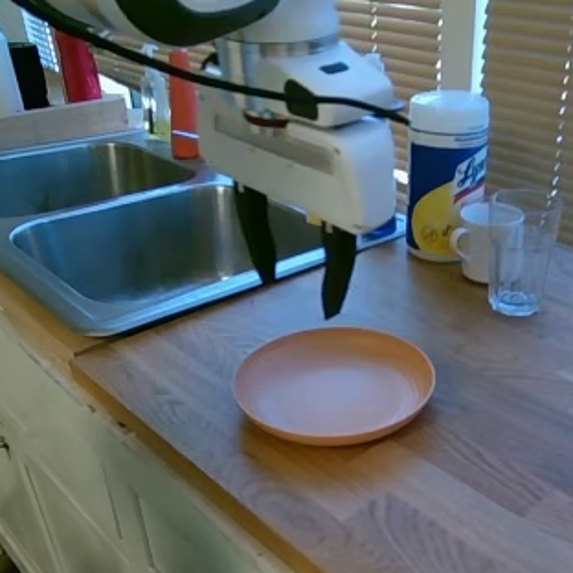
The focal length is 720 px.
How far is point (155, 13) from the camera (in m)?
0.40
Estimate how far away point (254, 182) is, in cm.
58.2
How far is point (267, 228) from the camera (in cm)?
63.1
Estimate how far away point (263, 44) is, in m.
0.48
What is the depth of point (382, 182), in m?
0.51
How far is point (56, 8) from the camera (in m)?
0.47
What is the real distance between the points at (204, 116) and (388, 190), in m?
0.18
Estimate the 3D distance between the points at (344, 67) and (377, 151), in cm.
6.1
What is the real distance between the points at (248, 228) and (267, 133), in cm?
10.4
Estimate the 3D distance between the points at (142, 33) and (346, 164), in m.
0.14
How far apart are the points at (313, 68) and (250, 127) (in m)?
0.10
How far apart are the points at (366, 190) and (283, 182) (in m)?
0.09
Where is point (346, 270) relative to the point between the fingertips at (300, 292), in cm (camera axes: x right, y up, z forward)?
4.4, 1.3, -5.0
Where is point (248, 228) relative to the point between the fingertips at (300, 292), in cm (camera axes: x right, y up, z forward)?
-4.4, 5.5, -0.8
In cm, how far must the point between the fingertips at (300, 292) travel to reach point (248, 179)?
10.7
